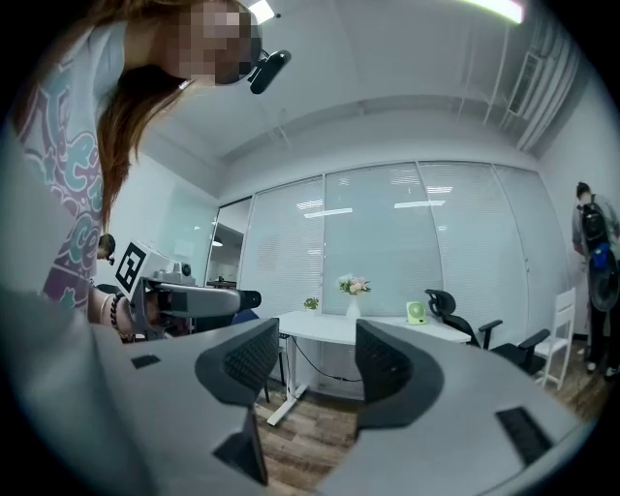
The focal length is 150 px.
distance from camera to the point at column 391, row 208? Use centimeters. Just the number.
128.6
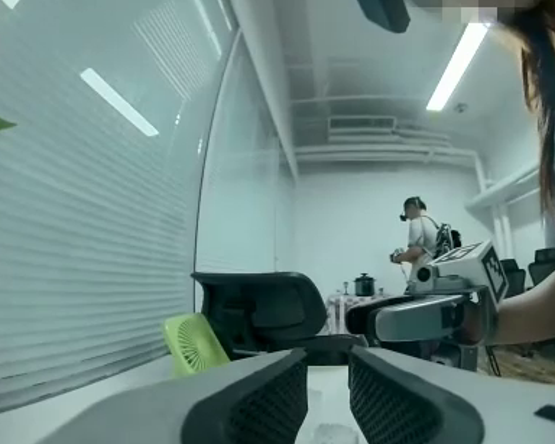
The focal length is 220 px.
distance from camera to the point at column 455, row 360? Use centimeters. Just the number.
15.2
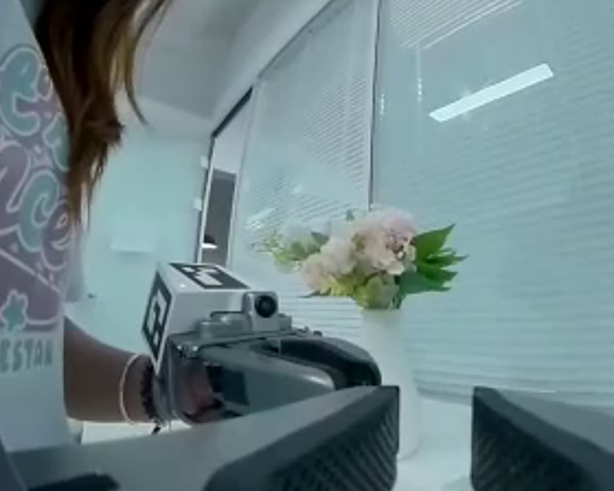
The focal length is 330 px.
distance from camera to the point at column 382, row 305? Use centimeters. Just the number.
41.3
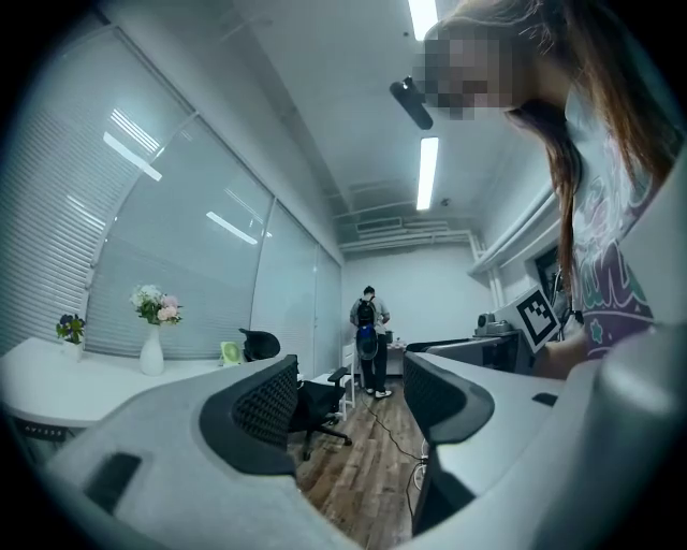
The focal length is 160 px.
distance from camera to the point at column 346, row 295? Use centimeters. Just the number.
335.8
